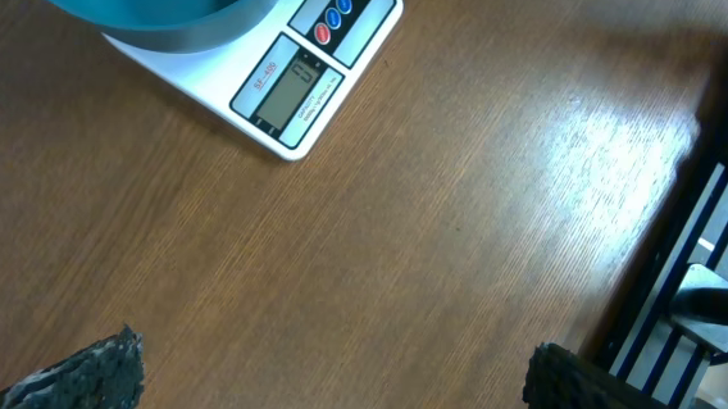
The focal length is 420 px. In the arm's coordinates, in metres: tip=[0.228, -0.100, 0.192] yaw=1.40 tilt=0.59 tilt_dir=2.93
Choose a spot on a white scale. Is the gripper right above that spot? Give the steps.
White scale: at (273, 80)
Where the gripper would land: (331, 301)
Offset right in the picture ≈ -0.044 m
Offset up in the picture ≈ 0.155 m
Picture right, in the arm's axes = (cos(yaw), sin(yaw)) = (cos(1.40), sin(1.40)) = (0.170, 0.985)
Picture up, in the arm's axes = (-sin(yaw), cos(yaw)) = (-0.985, 0.170)
Move = offset right × picture right + offset up × picture up = -0.044 × (0.170, 0.985) + 0.155 × (-0.985, 0.170) = (-0.160, -0.017) m
New position = tip + move = (0.228, -0.100) + (-0.160, -0.017) = (0.068, -0.117) m
Distance to move = √((-0.160)² + (-0.017)²) = 0.161 m
Lined up (within 0.02 m)? 0.161 ≥ 0.02, so no
